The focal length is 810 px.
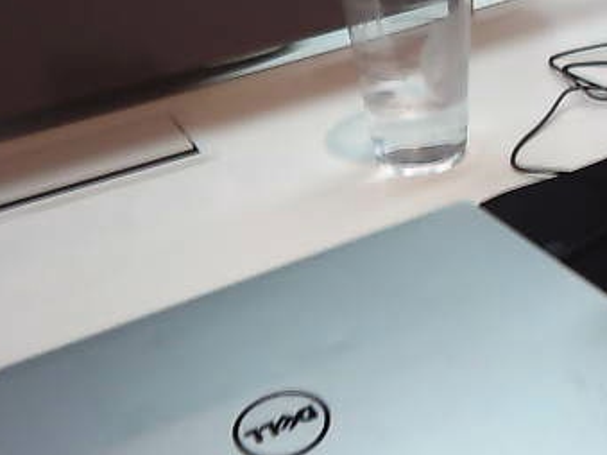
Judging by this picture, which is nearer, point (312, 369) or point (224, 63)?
point (312, 369)

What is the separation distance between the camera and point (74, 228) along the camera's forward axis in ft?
1.830

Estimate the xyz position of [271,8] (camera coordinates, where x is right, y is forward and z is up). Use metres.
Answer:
(-0.027, 0.742, 0.193)

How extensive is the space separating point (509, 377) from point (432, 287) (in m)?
0.074

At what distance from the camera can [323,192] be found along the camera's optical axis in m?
0.545

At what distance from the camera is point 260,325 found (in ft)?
1.282

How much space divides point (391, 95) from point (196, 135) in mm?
200

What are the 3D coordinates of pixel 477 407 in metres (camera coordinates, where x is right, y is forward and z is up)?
(0.070, 0.319, -0.072)

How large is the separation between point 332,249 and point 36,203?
262 mm

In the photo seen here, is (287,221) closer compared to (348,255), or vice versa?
(348,255)

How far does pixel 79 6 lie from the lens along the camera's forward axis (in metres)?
0.684

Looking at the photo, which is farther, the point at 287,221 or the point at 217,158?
the point at 217,158

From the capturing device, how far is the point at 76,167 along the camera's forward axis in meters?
0.645

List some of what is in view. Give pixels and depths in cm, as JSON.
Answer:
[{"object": "closed silver laptop", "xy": [375, 391], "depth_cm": 33.7}]

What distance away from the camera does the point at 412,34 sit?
49.2 cm

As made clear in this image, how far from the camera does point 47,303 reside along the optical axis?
481 millimetres

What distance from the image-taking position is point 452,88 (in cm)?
52.0

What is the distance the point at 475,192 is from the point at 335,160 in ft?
0.376
